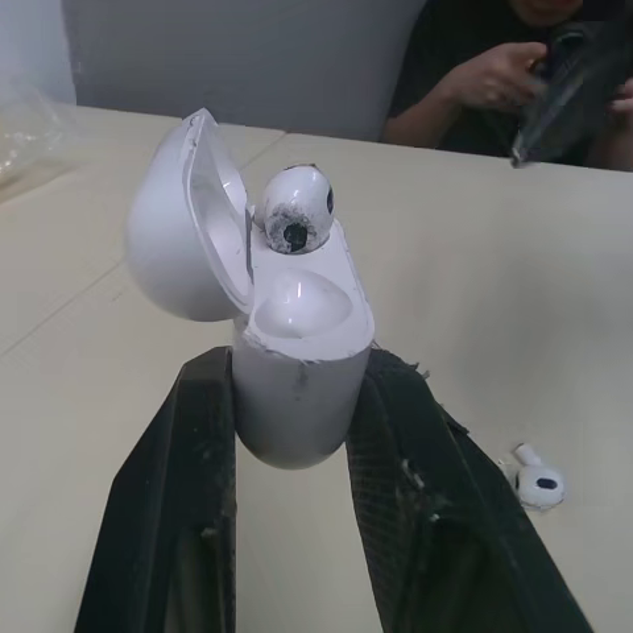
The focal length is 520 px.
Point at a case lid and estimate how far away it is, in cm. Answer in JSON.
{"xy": [187, 234], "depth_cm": 6.8}
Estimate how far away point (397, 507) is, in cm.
6.3
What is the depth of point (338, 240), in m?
0.084
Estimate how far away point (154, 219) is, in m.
0.069
